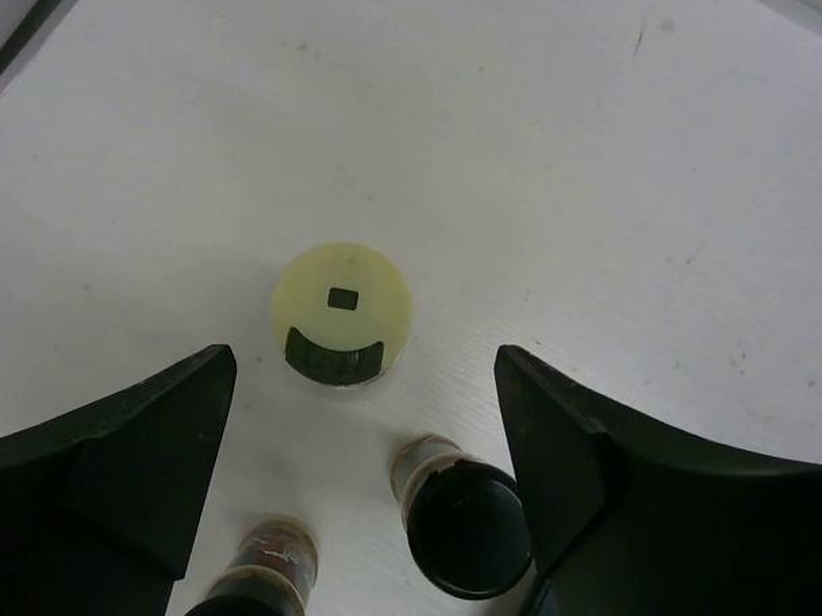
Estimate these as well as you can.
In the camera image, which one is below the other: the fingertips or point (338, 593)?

point (338, 593)

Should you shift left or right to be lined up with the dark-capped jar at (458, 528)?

right

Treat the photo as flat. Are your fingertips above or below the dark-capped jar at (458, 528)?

above

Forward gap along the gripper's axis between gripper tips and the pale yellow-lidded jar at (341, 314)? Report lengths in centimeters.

2

